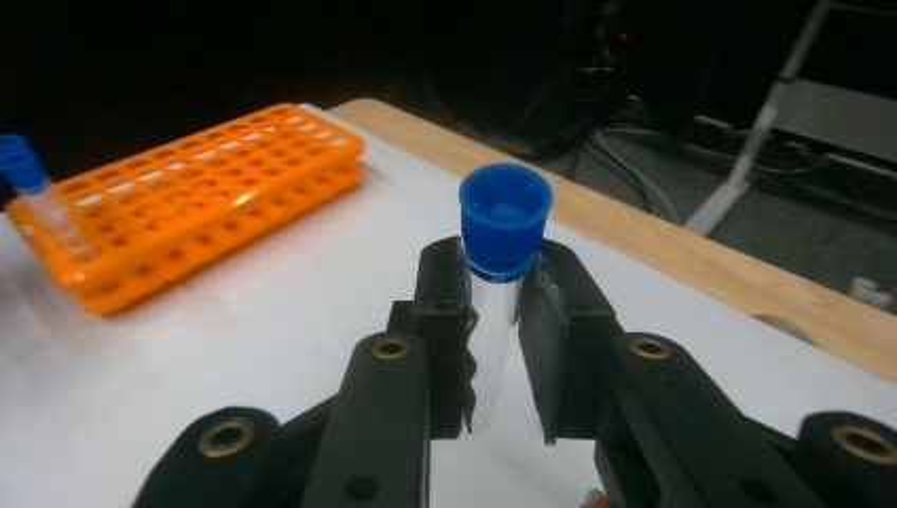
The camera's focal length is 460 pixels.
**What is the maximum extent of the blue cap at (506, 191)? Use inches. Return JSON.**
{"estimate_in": 0.8}

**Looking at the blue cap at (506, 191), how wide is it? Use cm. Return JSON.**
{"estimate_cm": 1.3}

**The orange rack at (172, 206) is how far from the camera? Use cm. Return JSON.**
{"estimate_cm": 33.1}

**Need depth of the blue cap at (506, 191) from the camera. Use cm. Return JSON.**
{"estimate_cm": 8.0}

